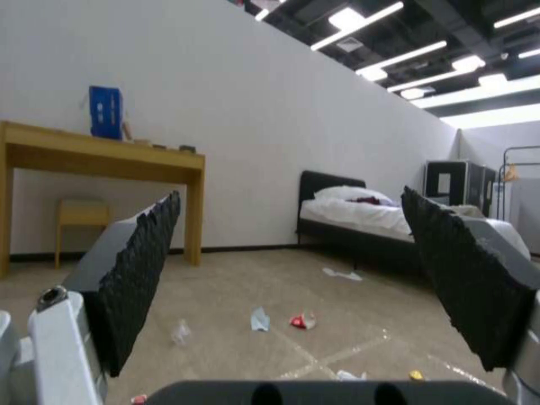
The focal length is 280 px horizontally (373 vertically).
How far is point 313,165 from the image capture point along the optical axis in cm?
391.2

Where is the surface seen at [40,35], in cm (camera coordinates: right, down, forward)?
(-180.3, -97.5, 213.9)

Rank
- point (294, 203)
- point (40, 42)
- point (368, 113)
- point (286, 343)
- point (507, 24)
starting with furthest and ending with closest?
1. point (507, 24)
2. point (368, 113)
3. point (294, 203)
4. point (40, 42)
5. point (286, 343)

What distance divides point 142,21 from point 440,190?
215.73 inches

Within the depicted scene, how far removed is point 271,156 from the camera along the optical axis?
3494 mm

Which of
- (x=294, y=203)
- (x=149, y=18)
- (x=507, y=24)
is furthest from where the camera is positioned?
(x=507, y=24)

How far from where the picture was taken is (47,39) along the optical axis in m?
2.17

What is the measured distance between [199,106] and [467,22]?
6.08 meters

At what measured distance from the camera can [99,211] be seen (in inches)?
88.57

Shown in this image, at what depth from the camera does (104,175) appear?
2434mm

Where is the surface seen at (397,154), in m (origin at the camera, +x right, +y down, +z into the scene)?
(2.374, -0.672, 5.129)

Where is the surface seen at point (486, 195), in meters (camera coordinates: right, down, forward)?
(4.404, -0.102, 5.593)

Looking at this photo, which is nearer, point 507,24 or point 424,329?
point 424,329

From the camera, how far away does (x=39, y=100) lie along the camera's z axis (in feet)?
7.07

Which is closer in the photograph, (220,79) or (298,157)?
(220,79)

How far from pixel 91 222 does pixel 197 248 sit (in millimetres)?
865

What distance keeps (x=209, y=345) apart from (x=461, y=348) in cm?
137.5

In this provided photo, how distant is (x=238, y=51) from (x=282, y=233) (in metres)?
1.76

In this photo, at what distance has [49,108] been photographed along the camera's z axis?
7.205ft

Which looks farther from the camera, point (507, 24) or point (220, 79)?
point (507, 24)

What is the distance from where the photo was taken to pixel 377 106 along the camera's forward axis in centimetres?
469.6

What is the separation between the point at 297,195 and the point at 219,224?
3.840ft

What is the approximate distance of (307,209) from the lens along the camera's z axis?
3653mm
